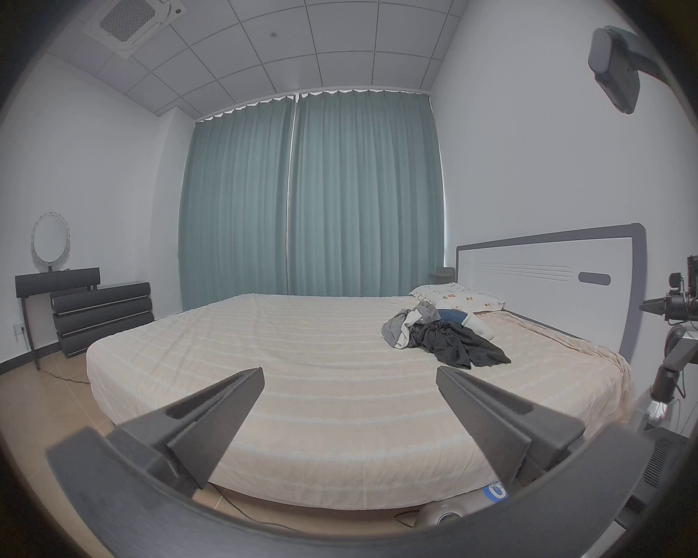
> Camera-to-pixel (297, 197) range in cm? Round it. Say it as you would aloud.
one hundred ninety-one centimetres
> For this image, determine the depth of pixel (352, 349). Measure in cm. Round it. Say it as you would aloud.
sixty-four centimetres
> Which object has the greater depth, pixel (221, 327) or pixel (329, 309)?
pixel (329, 309)
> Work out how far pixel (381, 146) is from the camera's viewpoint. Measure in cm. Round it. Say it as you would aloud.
one hundred eighty-two centimetres
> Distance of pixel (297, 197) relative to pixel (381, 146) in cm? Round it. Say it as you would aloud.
one hundred nine centimetres
